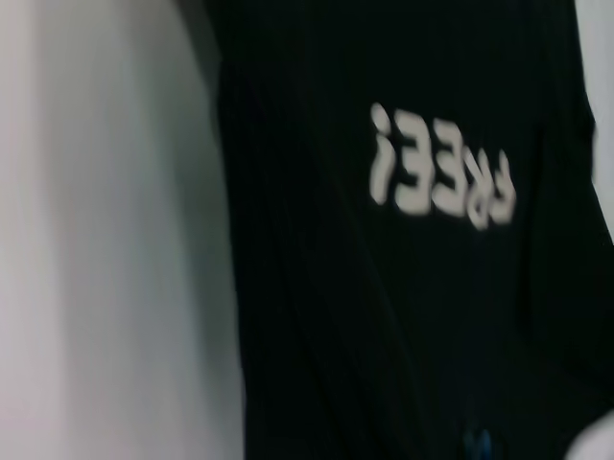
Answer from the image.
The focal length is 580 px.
Measured from the camera, the closer of point [37, 94] and point [185, 54] is point [37, 94].
From point [102, 186] to point [99, 74] it is 4 cm.
The camera sees point [79, 101] at a depth of 18 cm.
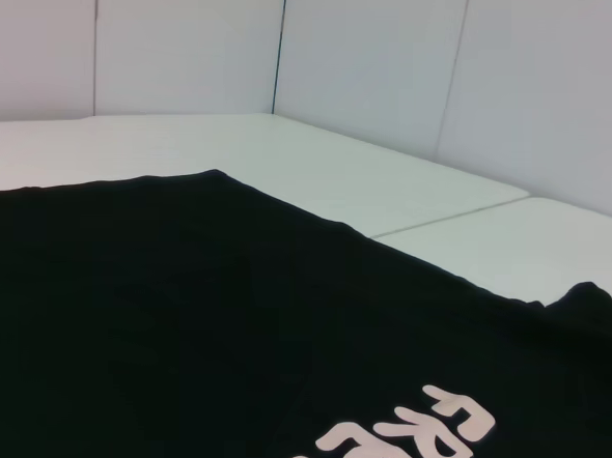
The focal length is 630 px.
Measured from the camera, the closer of point [502, 37] and the lettering at [428, 431] is the lettering at [428, 431].
From the shirt at [189, 319] to the lettering at [428, 431] it is 18 cm.
The camera sees the shirt at [189, 319] at a depth of 43 cm.
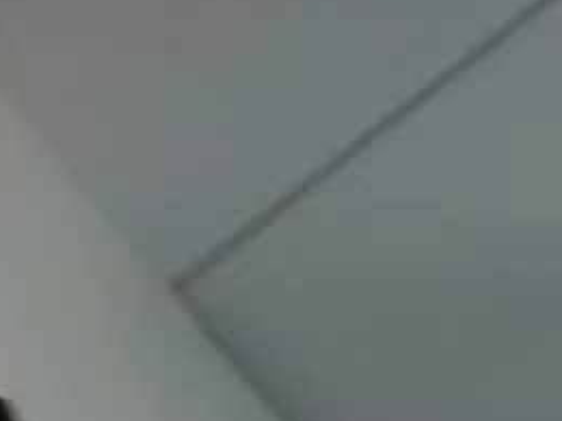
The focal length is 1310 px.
Measured from the camera, the closer of point [113, 257] and point [379, 214] is point [113, 257].
From point [208, 195] to point [526, 260] it is 24 cm.
The camera sees point [325, 266] at a depth of 95 cm.
